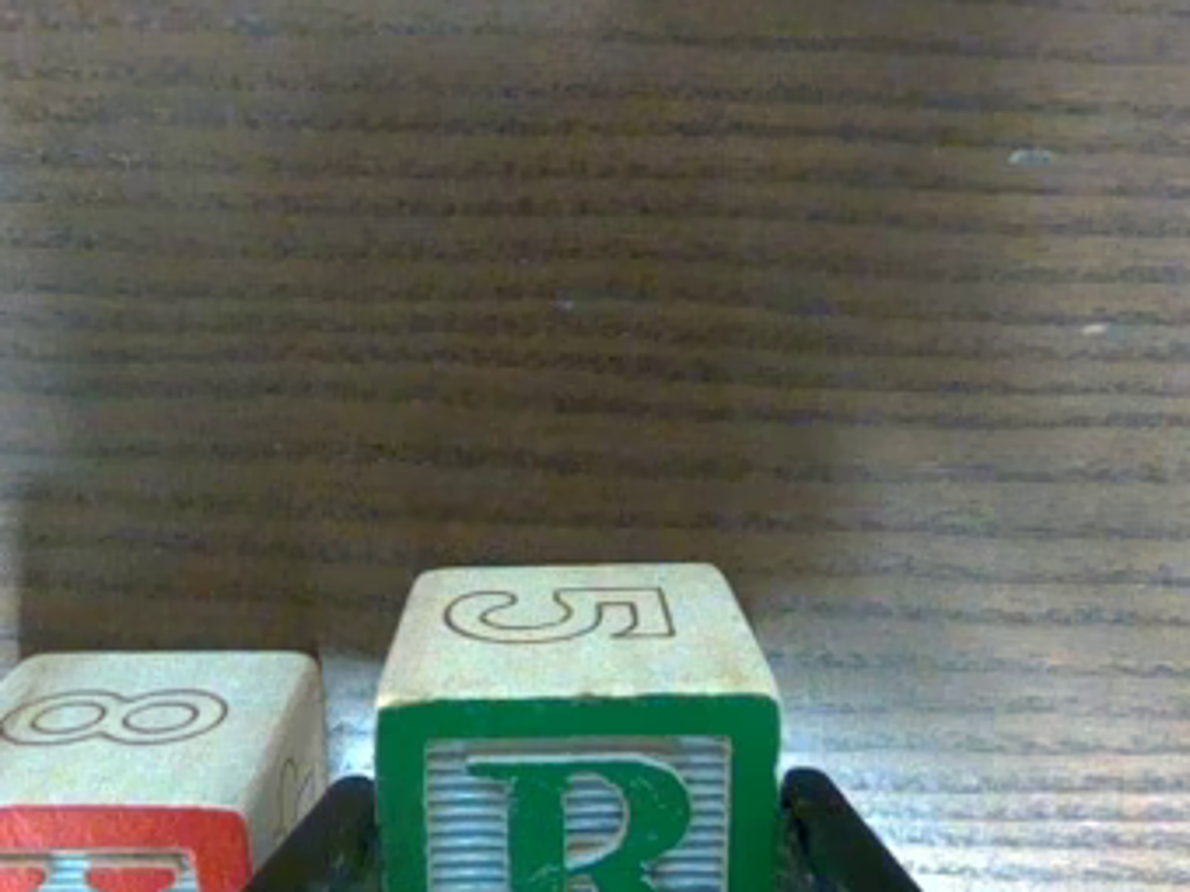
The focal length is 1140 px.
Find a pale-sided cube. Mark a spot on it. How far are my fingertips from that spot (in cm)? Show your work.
Where the fingertips would meet: pixel (543, 844), depth ≈ 9.5 cm
Pale-sided cube: pixel (582, 697), depth ≈ 8.2 cm
Forward = object depth − fingertip depth = 8.2 − 9.5 = -1.3 cm
Right of the fingertips ≈ 0.3 cm
Down from the fingertips ≈ -1.5 cm
Total distance = √(forward² + right² + down²) = √((-1.3)² + 0.3² + (-1.5)²) = 2.0 cm
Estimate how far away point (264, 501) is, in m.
0.110
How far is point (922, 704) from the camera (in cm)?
11.6
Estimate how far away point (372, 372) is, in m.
0.108
